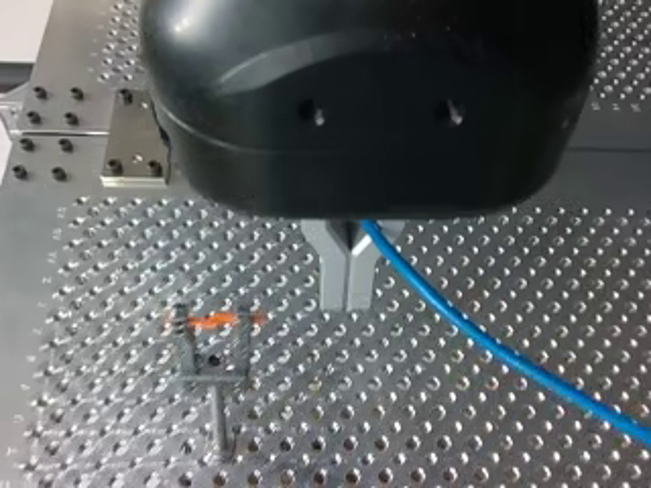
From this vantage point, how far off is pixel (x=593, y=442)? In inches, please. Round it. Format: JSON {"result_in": 16}
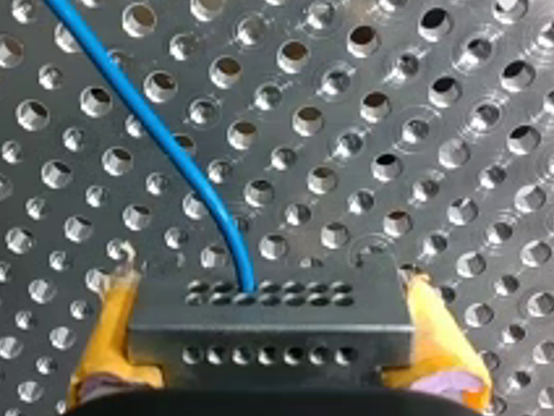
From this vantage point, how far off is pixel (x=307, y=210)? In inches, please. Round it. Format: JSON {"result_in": 10}
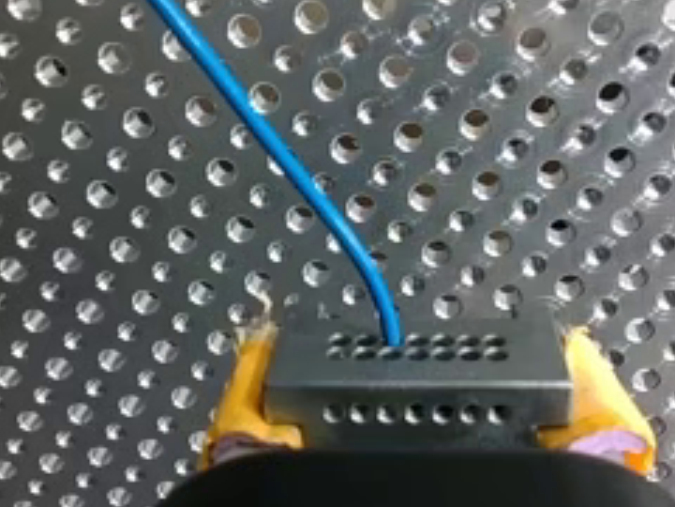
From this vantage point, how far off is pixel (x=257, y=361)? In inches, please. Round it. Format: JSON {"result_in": 5}
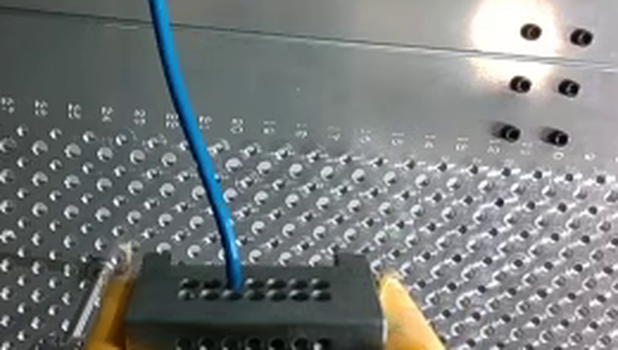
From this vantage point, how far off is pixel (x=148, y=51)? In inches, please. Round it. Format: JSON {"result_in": 17}
